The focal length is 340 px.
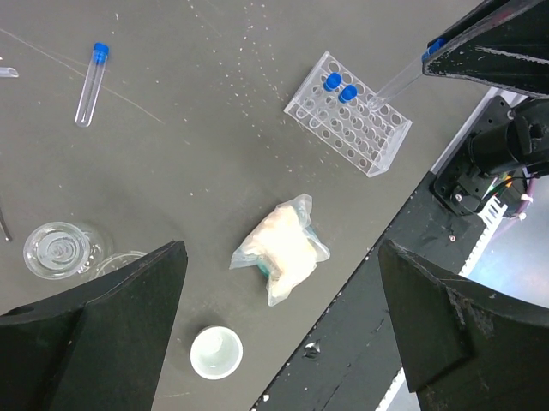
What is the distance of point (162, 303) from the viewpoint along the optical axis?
12.0cm

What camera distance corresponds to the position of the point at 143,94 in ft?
1.110

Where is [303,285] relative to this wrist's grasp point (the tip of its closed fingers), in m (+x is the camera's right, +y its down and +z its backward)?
(0.026, 0.068, -0.218)

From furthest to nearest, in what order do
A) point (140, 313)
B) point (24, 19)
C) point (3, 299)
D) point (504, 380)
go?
1. point (24, 19)
2. point (3, 299)
3. point (140, 313)
4. point (504, 380)

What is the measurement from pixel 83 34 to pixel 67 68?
39 millimetres

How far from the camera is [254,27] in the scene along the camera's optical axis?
38.7 cm

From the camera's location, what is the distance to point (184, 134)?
34.7cm

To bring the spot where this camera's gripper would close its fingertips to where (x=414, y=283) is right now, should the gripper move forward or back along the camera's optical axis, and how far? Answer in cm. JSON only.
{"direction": "back", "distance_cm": 4.2}

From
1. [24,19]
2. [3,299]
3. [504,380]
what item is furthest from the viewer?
[24,19]

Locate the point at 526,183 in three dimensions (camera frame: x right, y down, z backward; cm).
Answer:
(36.6, -3.3, -49.1)

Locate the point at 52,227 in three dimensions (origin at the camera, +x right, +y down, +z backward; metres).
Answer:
(-0.152, 0.014, -0.223)

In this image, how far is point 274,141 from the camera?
14.85 inches

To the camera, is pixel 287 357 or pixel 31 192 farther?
pixel 287 357

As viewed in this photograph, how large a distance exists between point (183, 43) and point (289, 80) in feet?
0.406

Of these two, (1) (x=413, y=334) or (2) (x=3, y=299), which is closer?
(1) (x=413, y=334)

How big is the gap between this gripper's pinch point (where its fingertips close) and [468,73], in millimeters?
182

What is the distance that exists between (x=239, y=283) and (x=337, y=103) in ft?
0.786

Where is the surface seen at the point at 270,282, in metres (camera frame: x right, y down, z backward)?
(-0.008, 0.076, -0.335)

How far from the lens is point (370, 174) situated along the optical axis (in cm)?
40.6

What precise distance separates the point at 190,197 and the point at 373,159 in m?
0.221

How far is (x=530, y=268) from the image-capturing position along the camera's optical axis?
47.2 cm

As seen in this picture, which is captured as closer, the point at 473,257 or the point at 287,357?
the point at 287,357

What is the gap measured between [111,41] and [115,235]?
0.195m

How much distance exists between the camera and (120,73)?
33.4cm

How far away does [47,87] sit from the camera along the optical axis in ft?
1.022

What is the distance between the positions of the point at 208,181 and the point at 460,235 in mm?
331

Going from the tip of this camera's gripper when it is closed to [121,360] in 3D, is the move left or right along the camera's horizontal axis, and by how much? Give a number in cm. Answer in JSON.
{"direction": "left", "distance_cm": 4.4}
